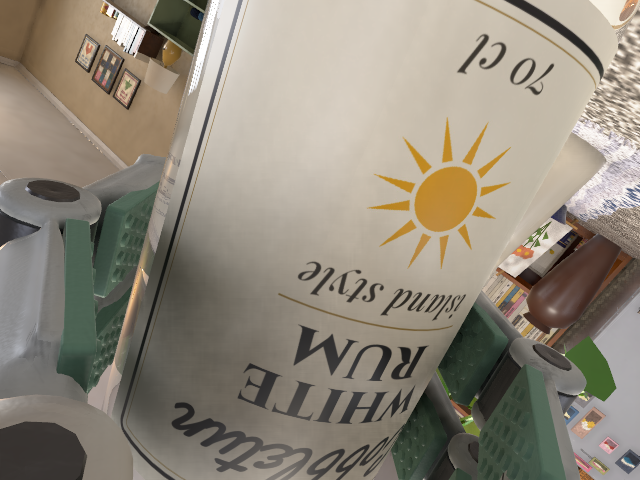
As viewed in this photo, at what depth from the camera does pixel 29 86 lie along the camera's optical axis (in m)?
4.707

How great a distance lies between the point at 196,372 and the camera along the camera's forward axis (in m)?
0.083

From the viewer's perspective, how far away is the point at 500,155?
69mm

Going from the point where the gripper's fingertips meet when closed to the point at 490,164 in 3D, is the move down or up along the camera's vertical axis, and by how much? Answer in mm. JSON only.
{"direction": "up", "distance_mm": 30}

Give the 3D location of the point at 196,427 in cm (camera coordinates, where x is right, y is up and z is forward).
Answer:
(-2.5, -3.7, 8.6)

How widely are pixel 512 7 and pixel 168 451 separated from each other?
10.0cm

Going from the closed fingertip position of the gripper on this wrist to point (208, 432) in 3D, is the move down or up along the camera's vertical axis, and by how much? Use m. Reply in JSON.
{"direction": "down", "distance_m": 0.020}

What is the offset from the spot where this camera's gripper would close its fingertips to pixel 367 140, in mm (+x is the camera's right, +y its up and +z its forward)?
(16, 33, -63)

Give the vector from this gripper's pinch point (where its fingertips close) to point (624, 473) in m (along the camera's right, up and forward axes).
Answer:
(1.305, -0.976, 1.708)

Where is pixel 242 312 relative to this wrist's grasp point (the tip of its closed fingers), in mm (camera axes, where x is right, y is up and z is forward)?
(-4, 5, -51)

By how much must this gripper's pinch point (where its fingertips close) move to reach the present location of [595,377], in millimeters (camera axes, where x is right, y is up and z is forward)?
(309, -132, 342)

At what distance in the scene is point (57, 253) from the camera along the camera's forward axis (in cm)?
6.2

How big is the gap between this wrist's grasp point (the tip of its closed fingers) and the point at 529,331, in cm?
255.0

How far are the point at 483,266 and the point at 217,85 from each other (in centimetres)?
5.9

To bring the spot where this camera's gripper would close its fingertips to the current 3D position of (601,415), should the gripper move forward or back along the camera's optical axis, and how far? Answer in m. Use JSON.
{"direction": "forward", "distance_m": 1.738}

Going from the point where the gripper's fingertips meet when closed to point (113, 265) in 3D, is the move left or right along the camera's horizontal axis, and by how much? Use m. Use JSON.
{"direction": "left", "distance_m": 0.032}

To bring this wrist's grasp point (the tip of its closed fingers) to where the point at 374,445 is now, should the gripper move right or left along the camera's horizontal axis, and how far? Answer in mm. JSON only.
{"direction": "right", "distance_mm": 21}

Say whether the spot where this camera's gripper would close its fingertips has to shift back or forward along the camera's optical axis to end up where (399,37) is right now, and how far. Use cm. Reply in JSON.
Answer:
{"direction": "back", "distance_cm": 6.7}

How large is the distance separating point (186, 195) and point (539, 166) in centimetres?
6.4

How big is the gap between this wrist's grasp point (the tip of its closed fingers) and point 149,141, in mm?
4323
